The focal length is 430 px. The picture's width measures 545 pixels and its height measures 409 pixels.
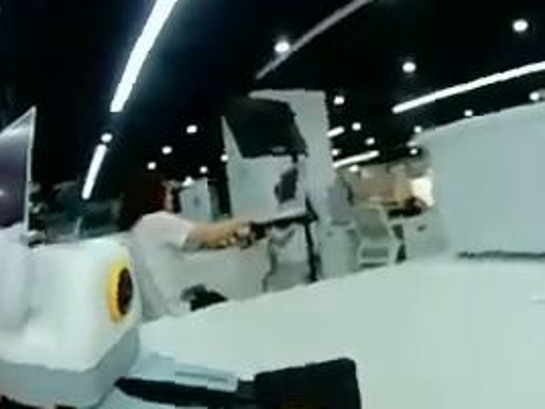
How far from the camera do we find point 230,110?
199.0 cm

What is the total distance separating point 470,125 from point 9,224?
88.7 cm

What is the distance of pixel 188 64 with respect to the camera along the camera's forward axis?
415.8 centimetres

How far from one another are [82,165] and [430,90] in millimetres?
4166

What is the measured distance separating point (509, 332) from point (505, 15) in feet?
14.420

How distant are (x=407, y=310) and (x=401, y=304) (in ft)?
0.110

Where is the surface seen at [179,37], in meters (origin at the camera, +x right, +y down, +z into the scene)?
(-0.894, -1.548, 3.705)

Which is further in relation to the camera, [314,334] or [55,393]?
[314,334]

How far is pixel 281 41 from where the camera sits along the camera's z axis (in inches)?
160.59

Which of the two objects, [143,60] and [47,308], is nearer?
[47,308]

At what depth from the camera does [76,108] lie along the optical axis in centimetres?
413.5

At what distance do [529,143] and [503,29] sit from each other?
4094mm

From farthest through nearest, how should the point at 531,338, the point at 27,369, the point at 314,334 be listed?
the point at 314,334 → the point at 531,338 → the point at 27,369

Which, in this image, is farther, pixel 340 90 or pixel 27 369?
pixel 340 90

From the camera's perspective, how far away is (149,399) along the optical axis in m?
0.177

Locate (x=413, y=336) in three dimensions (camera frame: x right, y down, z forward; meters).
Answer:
(0.133, 0.124, 0.376)

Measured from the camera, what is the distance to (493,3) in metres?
3.459

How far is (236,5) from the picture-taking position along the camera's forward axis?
3409 millimetres

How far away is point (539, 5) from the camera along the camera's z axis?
3.308m

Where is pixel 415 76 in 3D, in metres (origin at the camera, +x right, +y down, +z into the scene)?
(1.607, -1.558, 4.706)

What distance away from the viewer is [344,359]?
19.5 cm

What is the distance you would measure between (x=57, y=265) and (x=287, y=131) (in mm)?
2079

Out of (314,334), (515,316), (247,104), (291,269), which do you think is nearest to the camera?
(515,316)
